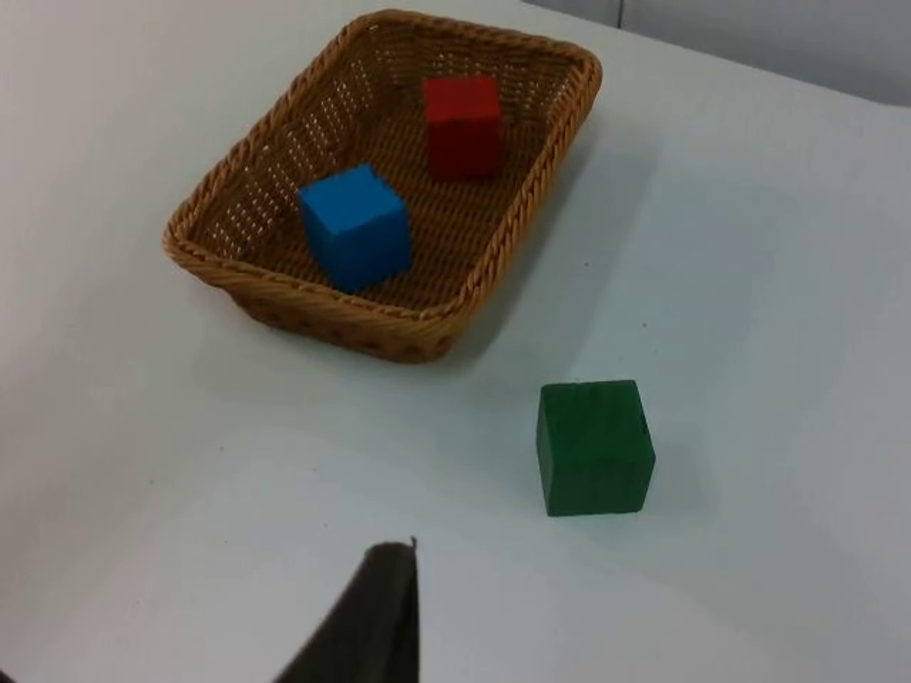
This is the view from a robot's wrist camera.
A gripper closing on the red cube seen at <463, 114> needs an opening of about 0.05 m.
